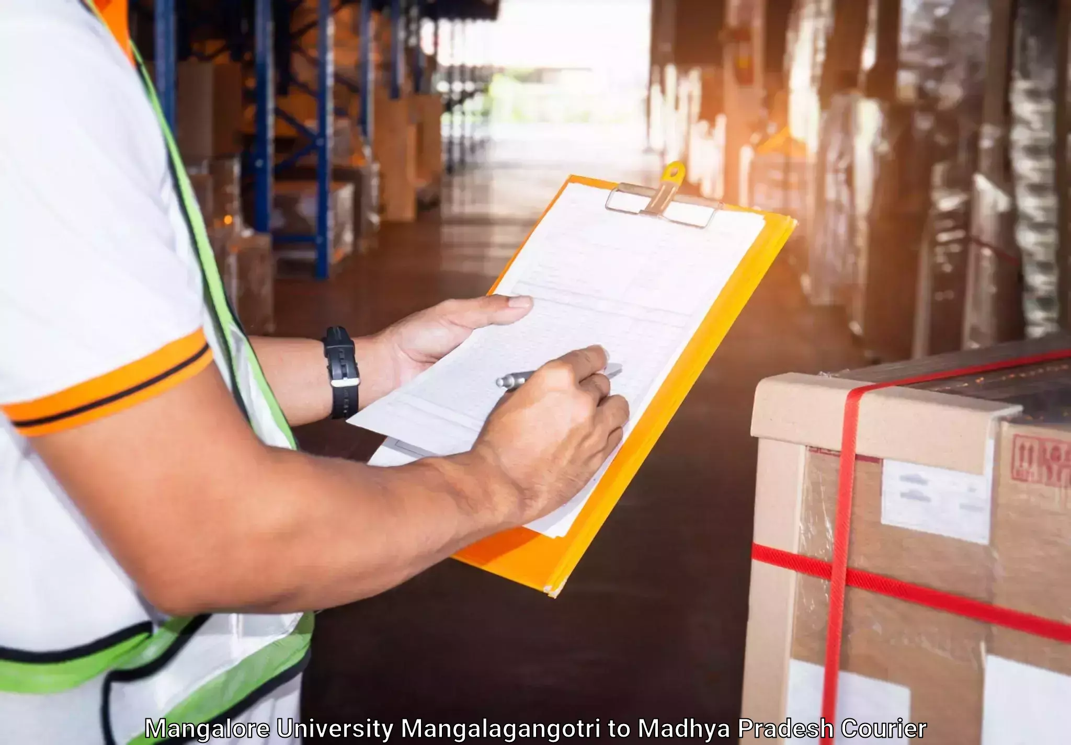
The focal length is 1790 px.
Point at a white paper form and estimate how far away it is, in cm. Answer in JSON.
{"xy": [577, 311], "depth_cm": 131.9}
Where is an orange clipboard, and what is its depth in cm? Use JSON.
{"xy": [721, 317], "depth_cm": 124.2}
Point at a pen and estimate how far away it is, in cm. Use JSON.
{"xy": [523, 377], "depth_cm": 124.0}
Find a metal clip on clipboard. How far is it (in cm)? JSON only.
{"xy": [663, 200], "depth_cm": 134.2}
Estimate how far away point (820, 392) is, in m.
1.255
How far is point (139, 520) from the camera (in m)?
0.972
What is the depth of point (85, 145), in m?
0.936
